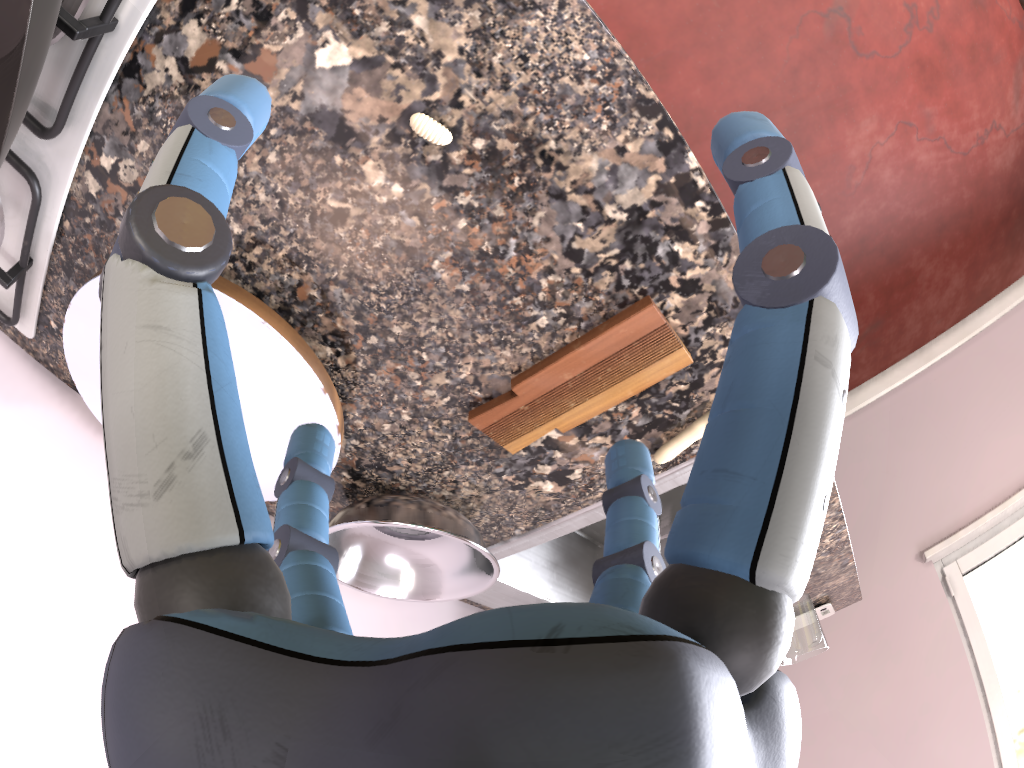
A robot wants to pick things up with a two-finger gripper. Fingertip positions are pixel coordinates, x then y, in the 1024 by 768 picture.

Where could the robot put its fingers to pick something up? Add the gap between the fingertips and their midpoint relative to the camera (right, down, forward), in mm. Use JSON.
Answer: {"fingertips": [[416, 149], [447, 105]], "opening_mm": 34, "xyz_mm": [-48, -153, 257]}

